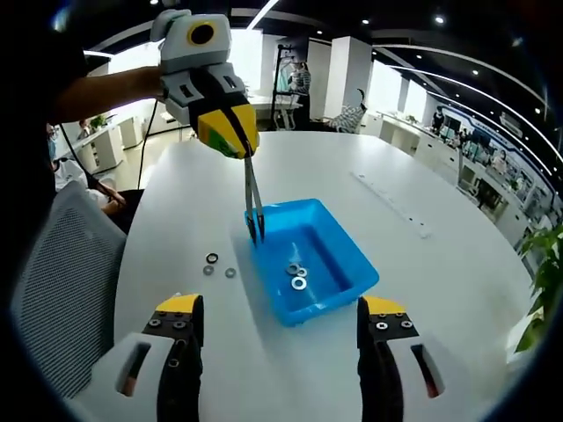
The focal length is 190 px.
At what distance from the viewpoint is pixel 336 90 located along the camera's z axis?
3420mm

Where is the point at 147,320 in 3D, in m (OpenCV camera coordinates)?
(-0.172, 0.134, 0.160)

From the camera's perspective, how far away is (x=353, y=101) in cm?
193.7

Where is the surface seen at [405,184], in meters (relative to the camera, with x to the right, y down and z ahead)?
(0.404, -0.102, 0.514)

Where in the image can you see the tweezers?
[253, 198]

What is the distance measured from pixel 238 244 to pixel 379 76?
5344mm

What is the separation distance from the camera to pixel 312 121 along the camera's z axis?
7.489 ft

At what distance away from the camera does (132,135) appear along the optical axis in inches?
105.42

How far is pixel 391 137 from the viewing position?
265.6cm

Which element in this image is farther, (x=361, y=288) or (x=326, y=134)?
(x=326, y=134)

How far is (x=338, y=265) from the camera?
0.25m

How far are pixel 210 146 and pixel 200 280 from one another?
0.18m

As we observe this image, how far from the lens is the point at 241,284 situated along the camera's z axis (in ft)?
0.75

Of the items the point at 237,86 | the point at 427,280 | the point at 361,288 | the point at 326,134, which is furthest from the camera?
the point at 326,134

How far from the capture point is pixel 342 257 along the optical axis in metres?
0.25

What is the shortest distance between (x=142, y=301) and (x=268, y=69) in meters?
4.36

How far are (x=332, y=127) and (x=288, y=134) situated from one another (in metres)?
1.63

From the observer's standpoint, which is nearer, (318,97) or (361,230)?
(361,230)
